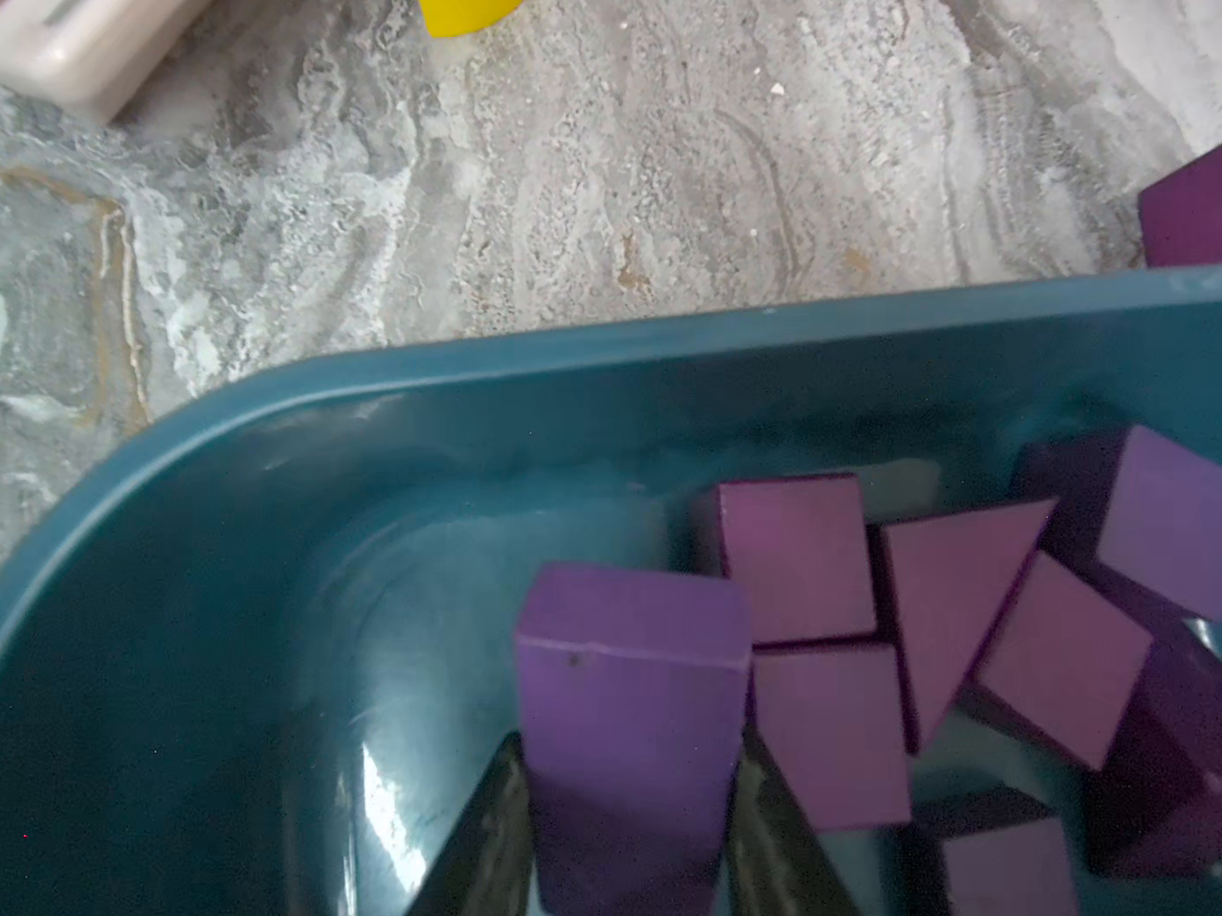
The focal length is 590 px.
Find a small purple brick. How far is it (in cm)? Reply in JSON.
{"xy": [829, 693], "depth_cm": 11.0}
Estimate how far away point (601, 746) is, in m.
0.081
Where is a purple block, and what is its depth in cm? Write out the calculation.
Pixel: (630, 642)
Opposite edges: (523, 740), (736, 762)
Apparent size = sqrt((736 - 523)^2 + (762 - 740)^2) = 214 px
Real size: about 2.9 cm
Depth = focal length * real size / apparent size = 590 * 2.9 / 214 = 8.0 cm
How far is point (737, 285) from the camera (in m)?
0.156
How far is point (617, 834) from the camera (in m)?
0.088
